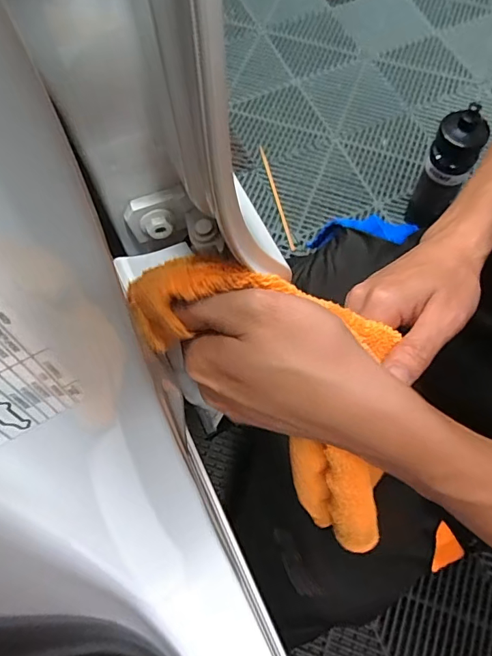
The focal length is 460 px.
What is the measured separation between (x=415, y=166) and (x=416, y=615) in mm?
883

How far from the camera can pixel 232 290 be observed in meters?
0.230

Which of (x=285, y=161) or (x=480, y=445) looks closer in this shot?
(x=480, y=445)

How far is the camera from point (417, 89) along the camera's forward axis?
1.112m

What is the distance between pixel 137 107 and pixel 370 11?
132.1 centimetres

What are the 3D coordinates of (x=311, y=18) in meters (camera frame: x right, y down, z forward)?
(0.172, -0.795, 1.214)

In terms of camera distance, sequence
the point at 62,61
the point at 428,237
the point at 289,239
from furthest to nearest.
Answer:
the point at 289,239 → the point at 428,237 → the point at 62,61

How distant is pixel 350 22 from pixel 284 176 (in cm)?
53.8

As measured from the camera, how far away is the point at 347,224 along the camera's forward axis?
1.992 ft

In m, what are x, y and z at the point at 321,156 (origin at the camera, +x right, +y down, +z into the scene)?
(0.172, -0.383, 1.042)

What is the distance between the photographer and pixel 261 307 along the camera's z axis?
0.223 meters

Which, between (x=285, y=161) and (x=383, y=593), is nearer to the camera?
(x=383, y=593)

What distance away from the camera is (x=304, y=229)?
0.969 meters

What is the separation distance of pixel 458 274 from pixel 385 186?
30.03 inches

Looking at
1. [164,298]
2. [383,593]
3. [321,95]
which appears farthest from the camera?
[321,95]

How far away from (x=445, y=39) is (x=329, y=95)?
0.360 metres

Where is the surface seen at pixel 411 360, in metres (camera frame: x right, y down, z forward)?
(0.105, 0.020, 0.282)

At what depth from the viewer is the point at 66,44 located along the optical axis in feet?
0.575

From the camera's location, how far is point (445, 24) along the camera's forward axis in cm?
119.6

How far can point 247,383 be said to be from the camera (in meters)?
0.231

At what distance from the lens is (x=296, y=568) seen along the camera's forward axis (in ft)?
1.667

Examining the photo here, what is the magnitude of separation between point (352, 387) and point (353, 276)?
1.294 feet

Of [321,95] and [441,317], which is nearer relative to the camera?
[441,317]
